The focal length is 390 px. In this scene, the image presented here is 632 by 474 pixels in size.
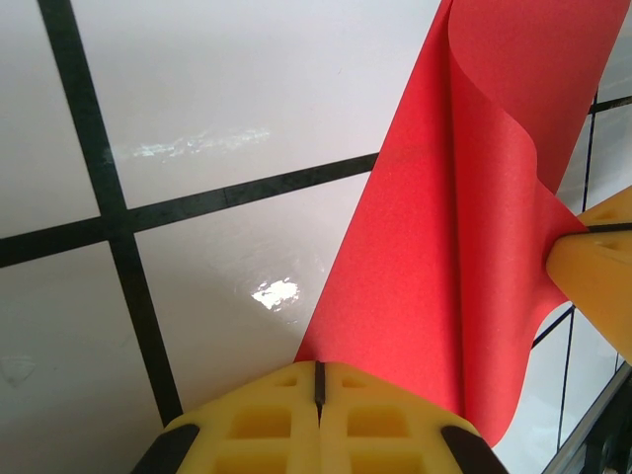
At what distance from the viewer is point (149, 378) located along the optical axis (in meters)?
0.070

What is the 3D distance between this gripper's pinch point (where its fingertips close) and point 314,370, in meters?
0.011

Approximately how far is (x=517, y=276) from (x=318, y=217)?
0.219ft

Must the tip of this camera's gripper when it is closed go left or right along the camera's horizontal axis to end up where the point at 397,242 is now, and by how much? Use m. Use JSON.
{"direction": "right", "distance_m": 0.021}

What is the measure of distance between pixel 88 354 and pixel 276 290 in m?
0.036

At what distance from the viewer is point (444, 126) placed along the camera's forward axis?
10.7 centimetres

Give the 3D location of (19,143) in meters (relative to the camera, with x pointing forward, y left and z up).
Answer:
(0.053, 0.040, 0.013)

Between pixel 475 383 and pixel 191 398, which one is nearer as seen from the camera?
pixel 191 398

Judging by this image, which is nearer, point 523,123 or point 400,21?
point 400,21

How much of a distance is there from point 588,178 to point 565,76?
5.9 cm

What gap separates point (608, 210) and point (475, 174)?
56 mm

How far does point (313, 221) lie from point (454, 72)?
0.183 ft

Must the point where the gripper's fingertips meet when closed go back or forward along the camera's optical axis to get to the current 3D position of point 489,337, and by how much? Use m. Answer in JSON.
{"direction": "forward", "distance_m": 0.030}

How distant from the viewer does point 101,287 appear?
0.204ft

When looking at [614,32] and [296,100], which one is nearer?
[296,100]

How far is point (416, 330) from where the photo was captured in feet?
0.385

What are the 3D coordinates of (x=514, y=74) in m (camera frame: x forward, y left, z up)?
(0.127, -0.066, 0.054)

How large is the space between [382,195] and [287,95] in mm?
35

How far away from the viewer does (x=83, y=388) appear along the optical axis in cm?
6.3

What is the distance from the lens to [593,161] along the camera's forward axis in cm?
18.4

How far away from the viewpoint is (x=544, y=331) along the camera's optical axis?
18.4 centimetres

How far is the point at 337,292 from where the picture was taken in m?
0.095

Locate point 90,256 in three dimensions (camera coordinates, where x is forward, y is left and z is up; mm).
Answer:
(61, 35, -3)

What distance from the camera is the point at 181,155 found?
0.066m

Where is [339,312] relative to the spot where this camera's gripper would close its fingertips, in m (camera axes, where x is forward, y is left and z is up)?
(0.003, -0.005, 0.016)

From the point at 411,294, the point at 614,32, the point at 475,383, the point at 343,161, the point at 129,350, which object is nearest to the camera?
the point at 129,350

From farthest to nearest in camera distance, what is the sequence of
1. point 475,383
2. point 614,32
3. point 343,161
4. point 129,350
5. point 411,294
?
point 614,32 > point 475,383 > point 411,294 > point 343,161 > point 129,350
